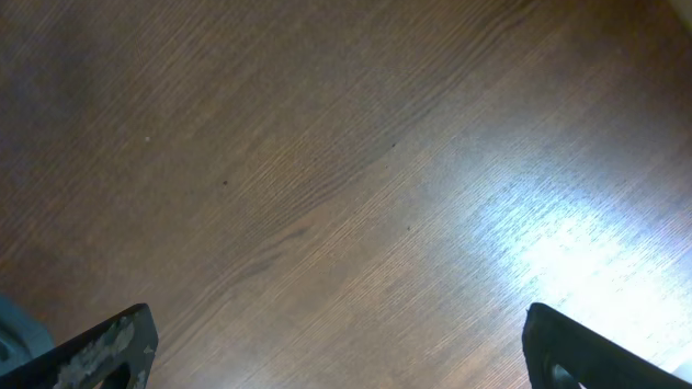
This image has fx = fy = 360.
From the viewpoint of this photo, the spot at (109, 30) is 12 inches away.
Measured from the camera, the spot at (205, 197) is 13 inches away.
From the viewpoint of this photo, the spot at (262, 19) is 12 inches away.
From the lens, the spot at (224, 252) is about 13 inches away.
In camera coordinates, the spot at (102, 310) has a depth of 14 inches.
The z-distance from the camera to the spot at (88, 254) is 13 inches.
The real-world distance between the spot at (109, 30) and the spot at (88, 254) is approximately 8 inches.
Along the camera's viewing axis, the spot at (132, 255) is 13 inches out.
